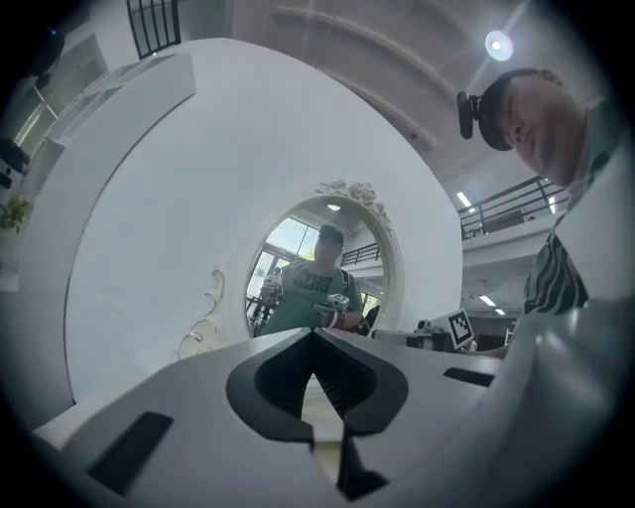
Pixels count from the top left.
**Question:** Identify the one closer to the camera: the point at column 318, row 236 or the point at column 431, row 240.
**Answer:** the point at column 318, row 236

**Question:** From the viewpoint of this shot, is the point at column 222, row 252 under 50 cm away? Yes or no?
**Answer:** yes

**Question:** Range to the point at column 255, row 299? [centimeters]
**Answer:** 37.2 cm

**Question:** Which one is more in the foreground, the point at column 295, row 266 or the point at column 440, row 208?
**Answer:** the point at column 295, row 266

